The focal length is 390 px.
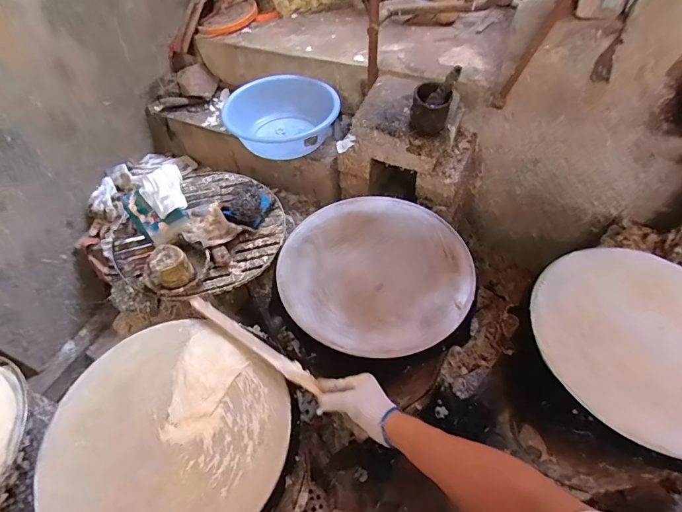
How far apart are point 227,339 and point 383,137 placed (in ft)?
2.181

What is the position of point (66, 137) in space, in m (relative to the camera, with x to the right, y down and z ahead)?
(-0.877, -0.377, 1.240)

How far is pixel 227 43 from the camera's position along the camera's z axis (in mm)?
1404

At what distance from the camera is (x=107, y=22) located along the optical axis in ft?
4.029

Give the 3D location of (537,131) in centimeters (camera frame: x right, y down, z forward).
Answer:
(58.6, -37.1, 115.7)

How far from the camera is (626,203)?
1158 millimetres

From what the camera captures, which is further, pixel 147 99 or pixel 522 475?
pixel 147 99

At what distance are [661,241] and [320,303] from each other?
927 mm

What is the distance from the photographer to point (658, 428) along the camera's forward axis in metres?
0.604

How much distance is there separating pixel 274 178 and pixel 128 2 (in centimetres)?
72.0

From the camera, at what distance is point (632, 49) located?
909 mm

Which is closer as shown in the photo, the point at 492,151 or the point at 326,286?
the point at 326,286

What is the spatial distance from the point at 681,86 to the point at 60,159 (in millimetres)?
1733

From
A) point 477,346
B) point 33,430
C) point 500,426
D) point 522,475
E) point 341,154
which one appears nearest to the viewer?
point 522,475

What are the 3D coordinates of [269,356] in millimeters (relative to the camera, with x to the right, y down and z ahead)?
(-121, 170, 661)

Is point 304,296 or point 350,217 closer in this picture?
point 304,296

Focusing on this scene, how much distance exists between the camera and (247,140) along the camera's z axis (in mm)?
1221

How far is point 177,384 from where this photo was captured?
0.638m

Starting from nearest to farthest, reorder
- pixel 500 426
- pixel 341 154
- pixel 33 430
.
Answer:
pixel 33 430 < pixel 500 426 < pixel 341 154

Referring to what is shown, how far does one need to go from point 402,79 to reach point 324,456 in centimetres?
123.0

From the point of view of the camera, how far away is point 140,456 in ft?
1.896

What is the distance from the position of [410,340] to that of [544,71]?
829mm

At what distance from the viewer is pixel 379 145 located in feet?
3.563
